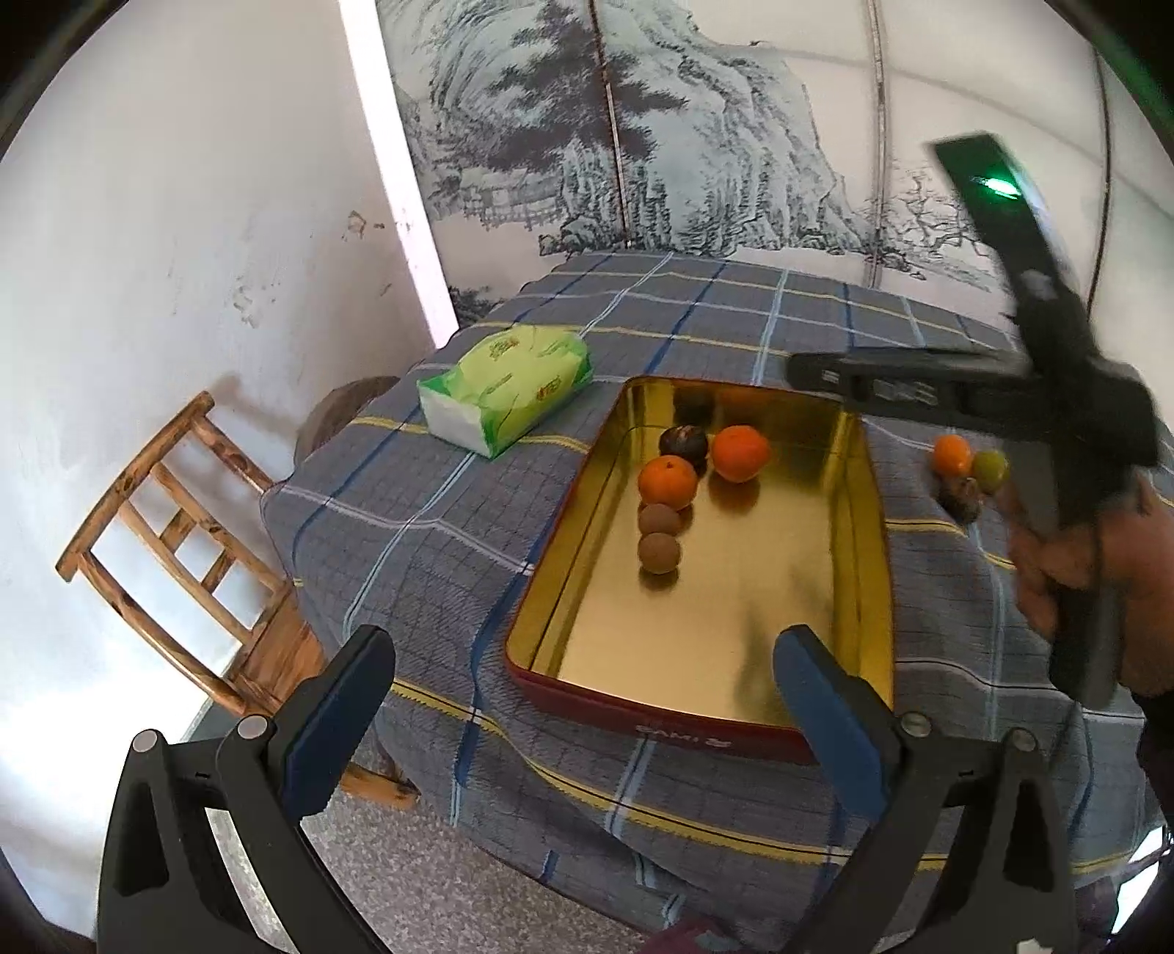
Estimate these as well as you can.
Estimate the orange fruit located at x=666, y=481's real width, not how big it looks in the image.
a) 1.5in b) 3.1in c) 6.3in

a) 1.5in

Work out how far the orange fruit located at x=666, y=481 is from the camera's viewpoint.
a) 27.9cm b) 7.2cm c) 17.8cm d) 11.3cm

a) 27.9cm

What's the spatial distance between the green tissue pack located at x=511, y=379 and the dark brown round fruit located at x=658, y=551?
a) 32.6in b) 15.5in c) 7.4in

c) 7.4in

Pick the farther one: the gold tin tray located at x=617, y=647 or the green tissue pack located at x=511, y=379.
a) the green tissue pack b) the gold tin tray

a) the green tissue pack

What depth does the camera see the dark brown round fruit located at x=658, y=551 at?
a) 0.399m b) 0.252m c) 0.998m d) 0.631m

b) 0.252m

